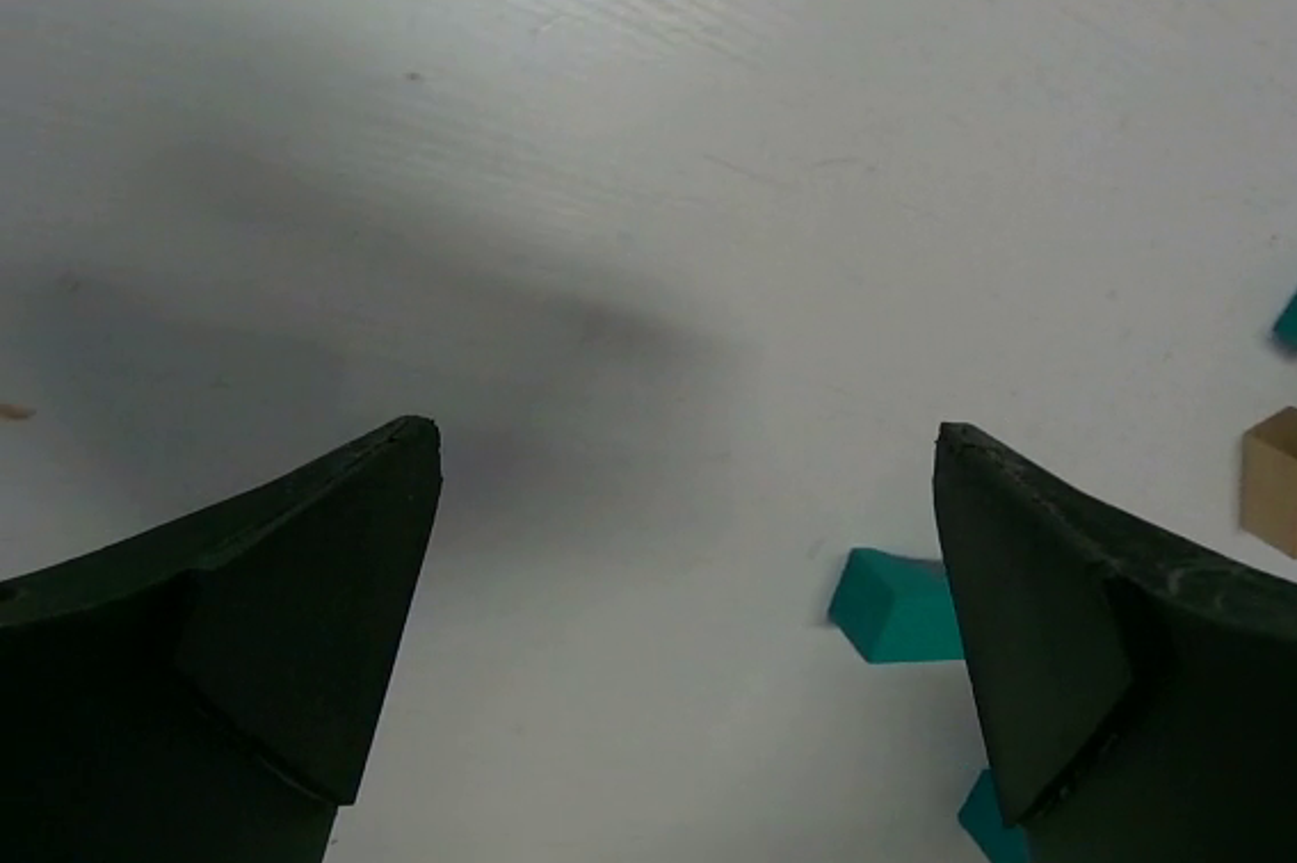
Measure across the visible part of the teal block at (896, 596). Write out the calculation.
Actual span ≈ 3.1 cm
Edge pixels: (896, 555), (896, 660)
Span in the image = 660 − 555 = 105 px
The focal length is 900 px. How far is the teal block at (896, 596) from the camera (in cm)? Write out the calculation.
Distance from the camera = focal length × actual span ÷ span in the image = 900 × 3.1 ÷ 105 = 26.6 cm
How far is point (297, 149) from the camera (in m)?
0.174
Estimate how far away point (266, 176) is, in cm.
17.4
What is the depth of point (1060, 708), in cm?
9.3
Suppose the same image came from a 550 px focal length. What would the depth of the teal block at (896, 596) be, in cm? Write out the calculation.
Distance from the camera = focal length × actual span ÷ span in the image = 550 × 3.1 ÷ 105 = 16.2 cm
